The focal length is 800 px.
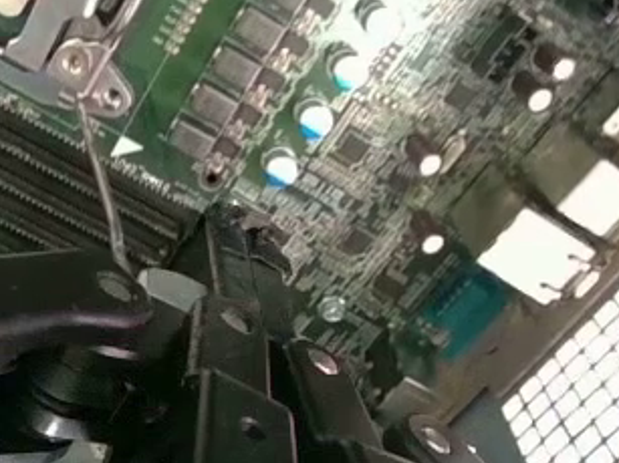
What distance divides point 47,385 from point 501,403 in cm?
13.3

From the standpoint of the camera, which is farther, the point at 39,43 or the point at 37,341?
the point at 39,43

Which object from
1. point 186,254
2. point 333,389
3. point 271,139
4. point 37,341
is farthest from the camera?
point 271,139

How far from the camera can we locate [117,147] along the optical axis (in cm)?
20.4

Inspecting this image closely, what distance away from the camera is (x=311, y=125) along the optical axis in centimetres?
19.7

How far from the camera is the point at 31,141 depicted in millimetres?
200

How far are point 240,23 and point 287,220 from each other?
0.055 metres

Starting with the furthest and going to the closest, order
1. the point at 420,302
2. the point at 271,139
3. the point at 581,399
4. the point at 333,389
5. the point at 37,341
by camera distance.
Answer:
the point at 420,302
the point at 271,139
the point at 581,399
the point at 333,389
the point at 37,341

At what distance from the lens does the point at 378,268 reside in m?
0.227

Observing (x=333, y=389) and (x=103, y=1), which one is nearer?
(x=333, y=389)

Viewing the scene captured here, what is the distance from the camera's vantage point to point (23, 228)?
20.9cm

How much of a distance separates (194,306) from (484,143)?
0.115m

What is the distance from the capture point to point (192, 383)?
9.7 centimetres

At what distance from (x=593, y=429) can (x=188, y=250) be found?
9.3 cm

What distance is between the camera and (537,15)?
0.201m

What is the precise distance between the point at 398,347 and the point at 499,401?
33mm

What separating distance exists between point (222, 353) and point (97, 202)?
0.112 meters

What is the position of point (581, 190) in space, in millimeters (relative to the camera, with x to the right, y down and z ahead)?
(59, -9, 191)

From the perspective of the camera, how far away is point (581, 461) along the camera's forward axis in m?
0.174

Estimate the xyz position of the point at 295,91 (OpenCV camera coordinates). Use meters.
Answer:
(-0.004, -0.034, 0.202)

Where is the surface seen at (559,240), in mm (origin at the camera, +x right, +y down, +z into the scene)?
(56, 3, 194)

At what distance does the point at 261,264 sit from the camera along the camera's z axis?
150 millimetres

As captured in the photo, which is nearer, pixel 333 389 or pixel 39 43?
pixel 333 389
